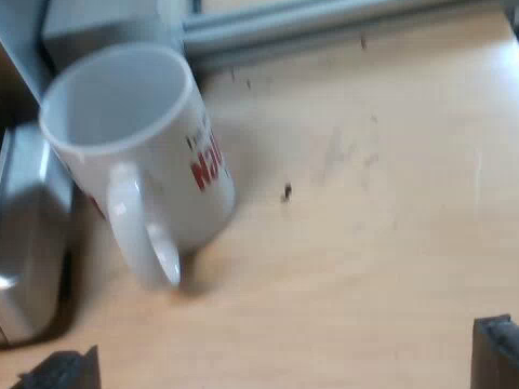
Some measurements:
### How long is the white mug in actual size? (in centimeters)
12.0

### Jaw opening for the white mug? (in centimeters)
7.3

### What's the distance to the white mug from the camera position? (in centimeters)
38.1

